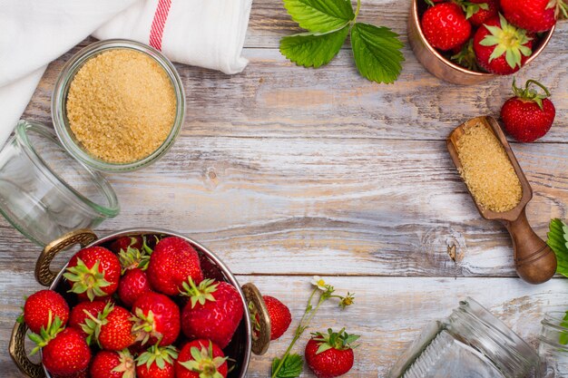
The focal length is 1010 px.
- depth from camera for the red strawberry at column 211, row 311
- 60.7 cm
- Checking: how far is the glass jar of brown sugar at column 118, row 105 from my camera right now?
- 68.3 cm
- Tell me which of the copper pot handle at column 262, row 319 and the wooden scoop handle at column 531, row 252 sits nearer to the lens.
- The copper pot handle
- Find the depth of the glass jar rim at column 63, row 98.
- 69.7 cm
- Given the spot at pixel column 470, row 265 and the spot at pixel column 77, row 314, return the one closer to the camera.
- The spot at pixel column 77, row 314
